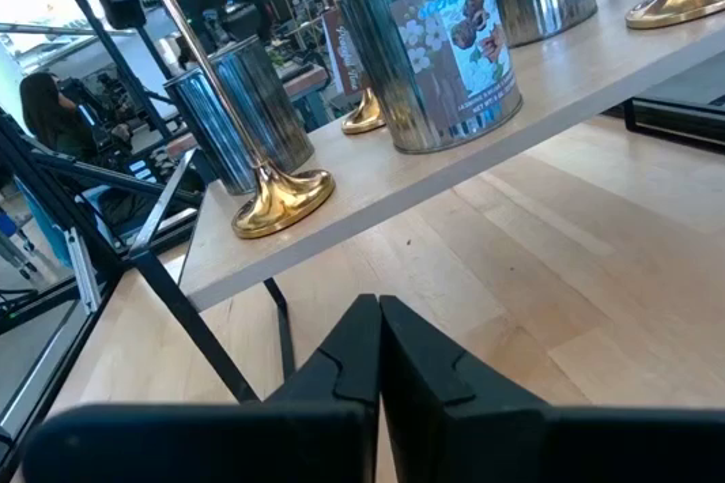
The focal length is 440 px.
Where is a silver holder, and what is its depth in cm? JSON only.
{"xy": [459, 65], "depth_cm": 21.1}
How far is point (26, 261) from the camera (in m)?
4.418
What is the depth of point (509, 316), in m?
0.316
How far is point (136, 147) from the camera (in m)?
2.090
